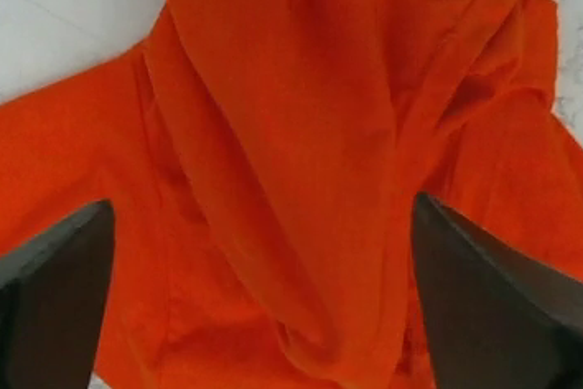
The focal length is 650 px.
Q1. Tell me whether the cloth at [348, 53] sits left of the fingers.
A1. no

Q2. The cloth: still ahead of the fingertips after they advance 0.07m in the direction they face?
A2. yes

